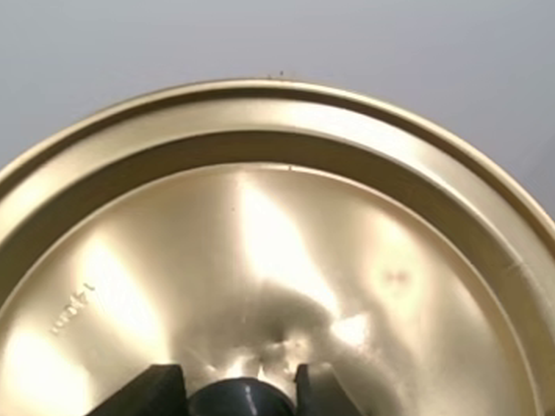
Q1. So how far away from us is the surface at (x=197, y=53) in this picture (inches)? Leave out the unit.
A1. 16.3

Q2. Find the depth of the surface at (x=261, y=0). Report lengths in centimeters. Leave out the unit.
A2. 42.2

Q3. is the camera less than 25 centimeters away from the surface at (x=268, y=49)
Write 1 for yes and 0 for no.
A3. 0

